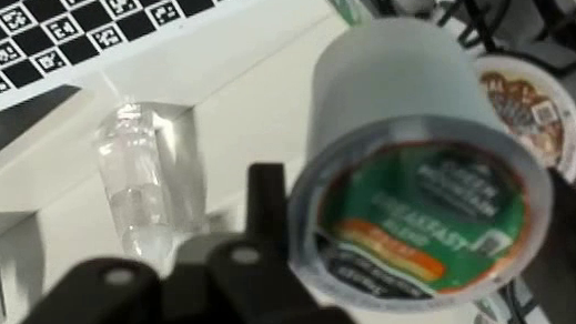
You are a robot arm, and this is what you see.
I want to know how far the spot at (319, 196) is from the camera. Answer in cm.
It's about 14.3 centimeters away.
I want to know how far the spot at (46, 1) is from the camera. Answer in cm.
The spot at (46, 1) sits about 46.3 centimeters away.
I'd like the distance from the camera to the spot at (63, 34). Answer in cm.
That's 48.4 centimeters.
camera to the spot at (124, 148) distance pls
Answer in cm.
About 71.4 centimeters from the camera.
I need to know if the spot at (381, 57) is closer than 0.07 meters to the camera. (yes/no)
No
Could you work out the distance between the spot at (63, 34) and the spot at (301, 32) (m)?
approx 0.258 meters
